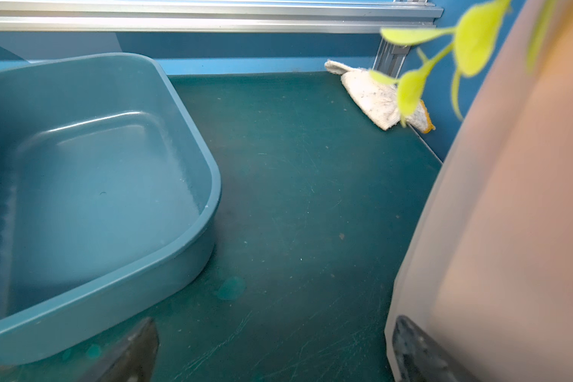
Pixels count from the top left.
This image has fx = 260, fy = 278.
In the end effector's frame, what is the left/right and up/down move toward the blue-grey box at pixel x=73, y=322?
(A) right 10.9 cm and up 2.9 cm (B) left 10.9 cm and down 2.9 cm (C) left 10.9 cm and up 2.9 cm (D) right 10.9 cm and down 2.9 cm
B
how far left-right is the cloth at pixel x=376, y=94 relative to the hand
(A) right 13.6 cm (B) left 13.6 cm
A
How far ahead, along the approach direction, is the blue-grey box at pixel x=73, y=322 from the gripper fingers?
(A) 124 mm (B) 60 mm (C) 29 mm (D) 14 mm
C
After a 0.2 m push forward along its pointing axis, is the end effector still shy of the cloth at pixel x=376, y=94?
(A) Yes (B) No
A
